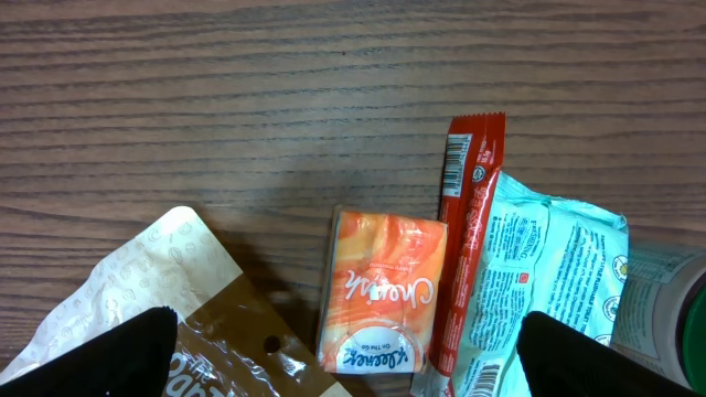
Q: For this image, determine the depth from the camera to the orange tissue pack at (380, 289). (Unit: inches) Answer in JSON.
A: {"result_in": 6.4}
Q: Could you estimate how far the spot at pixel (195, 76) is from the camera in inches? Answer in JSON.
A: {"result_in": 6.9}
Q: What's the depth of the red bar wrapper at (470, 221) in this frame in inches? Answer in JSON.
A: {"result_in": 6.5}
